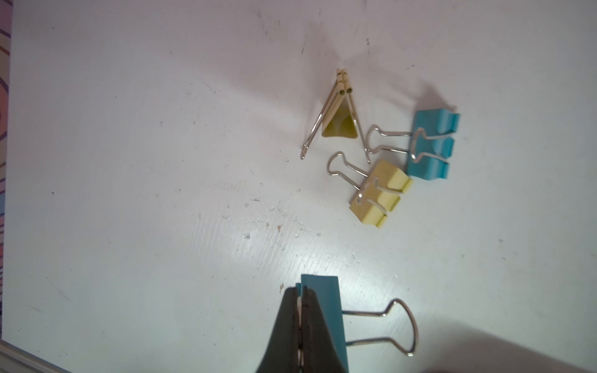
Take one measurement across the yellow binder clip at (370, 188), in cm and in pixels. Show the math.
Actual size: about 7.2 cm
Opposite edges: (329, 159), (395, 206)
Apparent size = sqrt((395 - 329)^2 + (206 - 159)^2) = 81 px
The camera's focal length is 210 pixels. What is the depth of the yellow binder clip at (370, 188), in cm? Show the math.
Distance = focal length * actual size / apparent size = 210 * 7.2 / 81 = 18.7 cm
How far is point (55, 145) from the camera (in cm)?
22.0
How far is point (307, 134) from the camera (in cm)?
19.2
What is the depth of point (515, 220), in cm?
18.8
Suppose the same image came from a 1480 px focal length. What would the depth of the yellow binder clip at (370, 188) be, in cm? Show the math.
Distance = focal length * actual size / apparent size = 1480 * 7.2 / 81 = 131.6 cm
